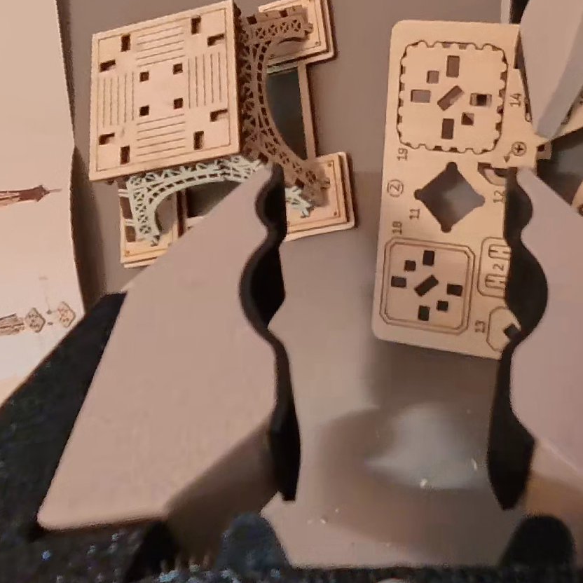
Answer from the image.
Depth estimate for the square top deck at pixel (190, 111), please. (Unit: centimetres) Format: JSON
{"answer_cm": 16.2}

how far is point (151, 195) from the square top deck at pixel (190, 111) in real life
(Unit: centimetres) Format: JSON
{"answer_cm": 3.3}

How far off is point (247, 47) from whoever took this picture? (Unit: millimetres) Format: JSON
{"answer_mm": 169}

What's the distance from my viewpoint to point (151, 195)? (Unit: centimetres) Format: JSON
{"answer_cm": 18.3}

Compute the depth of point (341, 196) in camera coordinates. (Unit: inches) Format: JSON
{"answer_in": 6.9}

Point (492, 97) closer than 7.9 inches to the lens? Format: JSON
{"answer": true}

